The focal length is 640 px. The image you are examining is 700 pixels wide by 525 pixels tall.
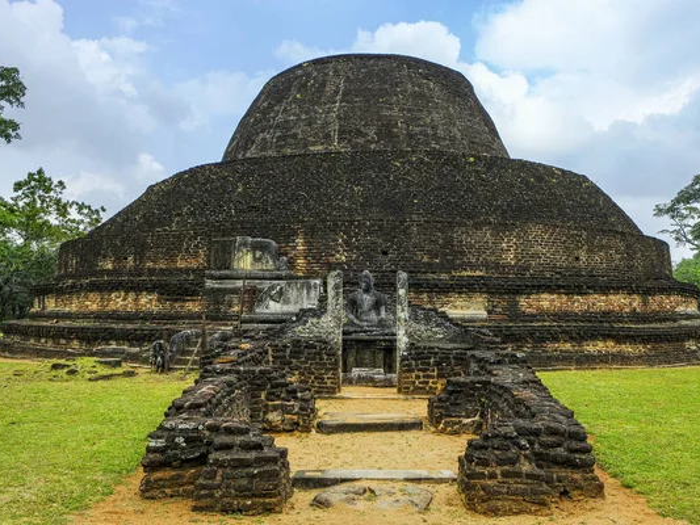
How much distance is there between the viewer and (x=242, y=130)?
21158mm

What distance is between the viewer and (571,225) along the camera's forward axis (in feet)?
49.3

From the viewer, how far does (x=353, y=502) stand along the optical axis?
4352 millimetres

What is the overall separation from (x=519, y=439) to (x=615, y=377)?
823cm

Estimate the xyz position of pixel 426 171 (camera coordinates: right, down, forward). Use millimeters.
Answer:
(1844, -2209, 15532)

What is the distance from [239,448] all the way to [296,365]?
4677 mm

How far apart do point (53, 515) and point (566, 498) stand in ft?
11.0

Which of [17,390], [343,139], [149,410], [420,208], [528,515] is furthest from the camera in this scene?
[343,139]

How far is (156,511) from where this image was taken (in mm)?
4214

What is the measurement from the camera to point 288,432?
6903 millimetres

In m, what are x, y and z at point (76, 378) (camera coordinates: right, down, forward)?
(-4.65, 1.98, 11.05)

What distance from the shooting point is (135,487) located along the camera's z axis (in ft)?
15.6

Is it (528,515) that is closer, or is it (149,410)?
(528,515)

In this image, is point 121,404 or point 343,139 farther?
point 343,139

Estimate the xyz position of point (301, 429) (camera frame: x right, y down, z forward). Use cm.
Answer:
(-52, 179, 690)

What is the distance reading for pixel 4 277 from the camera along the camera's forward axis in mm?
31674

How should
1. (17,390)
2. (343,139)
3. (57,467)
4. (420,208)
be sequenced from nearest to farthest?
1. (57,467)
2. (17,390)
3. (420,208)
4. (343,139)

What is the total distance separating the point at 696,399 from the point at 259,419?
6.07 metres

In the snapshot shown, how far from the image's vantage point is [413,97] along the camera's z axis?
65.4 ft

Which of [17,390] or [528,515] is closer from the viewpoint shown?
[528,515]

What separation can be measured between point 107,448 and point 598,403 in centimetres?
608

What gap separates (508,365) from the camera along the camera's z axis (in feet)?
25.8

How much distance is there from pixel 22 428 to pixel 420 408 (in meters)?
4.50
